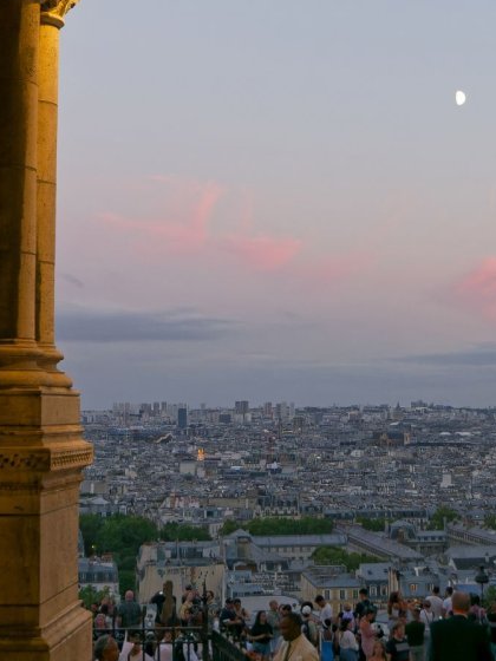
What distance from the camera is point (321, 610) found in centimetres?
1999

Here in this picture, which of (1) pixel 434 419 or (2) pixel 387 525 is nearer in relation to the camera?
(2) pixel 387 525

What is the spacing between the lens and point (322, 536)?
35075 mm

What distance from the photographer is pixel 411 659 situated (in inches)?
657

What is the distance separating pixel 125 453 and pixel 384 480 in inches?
580

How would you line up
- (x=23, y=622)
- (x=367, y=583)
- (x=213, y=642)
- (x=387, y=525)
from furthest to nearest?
(x=387, y=525), (x=367, y=583), (x=213, y=642), (x=23, y=622)

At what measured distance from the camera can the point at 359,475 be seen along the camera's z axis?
3985 cm

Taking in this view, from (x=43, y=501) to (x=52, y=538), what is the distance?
397 mm

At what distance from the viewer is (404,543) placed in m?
35.5

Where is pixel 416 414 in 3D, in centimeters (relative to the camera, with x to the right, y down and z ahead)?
(665, 334, 5122)

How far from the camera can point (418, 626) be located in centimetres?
1750

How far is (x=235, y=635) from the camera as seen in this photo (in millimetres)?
16894

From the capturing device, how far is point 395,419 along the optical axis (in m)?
49.7

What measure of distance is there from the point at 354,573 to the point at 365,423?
1891 centimetres

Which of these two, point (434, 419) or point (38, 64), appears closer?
point (38, 64)

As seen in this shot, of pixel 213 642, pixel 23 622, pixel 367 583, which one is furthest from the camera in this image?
pixel 367 583

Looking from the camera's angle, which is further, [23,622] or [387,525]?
[387,525]

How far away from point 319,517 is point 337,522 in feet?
3.95

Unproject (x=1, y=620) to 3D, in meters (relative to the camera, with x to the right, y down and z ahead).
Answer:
(-1.57, 1.86, 8.51)

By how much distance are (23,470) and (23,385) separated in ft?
1.90

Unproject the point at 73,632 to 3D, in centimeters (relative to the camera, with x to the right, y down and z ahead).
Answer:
(-119, 208, 912)

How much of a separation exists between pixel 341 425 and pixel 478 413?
6590mm

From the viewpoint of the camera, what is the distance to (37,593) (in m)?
8.50
